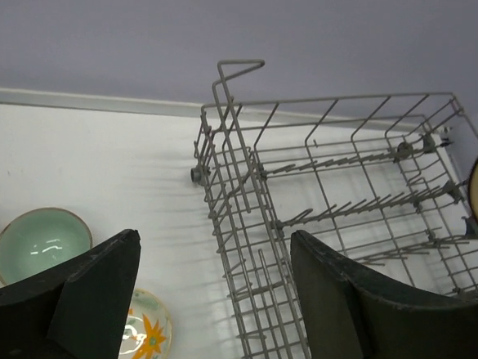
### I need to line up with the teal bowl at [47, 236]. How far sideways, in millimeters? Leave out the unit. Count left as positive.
255

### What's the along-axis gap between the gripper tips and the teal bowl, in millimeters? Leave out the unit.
168

